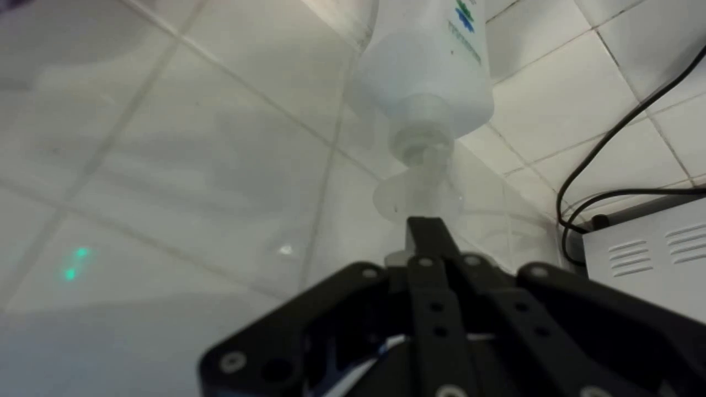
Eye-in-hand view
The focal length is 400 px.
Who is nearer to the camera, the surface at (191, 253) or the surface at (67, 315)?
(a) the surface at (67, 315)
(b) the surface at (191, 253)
a
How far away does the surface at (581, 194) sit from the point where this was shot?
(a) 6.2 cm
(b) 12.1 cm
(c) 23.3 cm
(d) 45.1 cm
d
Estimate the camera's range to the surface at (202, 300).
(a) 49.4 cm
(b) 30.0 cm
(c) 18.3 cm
c
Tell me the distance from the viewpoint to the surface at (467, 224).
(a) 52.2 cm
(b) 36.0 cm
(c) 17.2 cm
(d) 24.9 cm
b
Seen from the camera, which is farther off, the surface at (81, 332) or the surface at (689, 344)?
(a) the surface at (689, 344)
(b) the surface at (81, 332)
b
